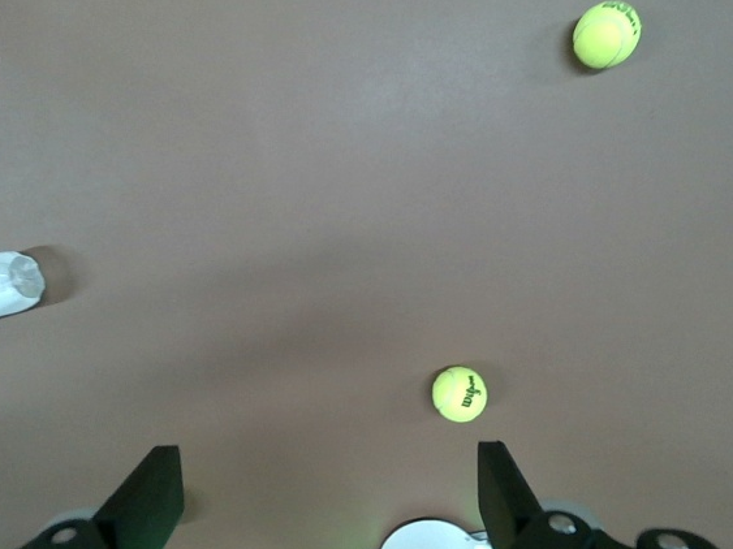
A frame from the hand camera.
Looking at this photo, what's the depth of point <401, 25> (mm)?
Maybe 581 millimeters.
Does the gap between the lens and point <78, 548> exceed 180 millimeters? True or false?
false
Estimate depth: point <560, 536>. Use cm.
10.1 centimeters from the camera.
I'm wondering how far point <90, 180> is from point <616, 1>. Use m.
roughly 0.648 meters
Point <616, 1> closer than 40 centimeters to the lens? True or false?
false
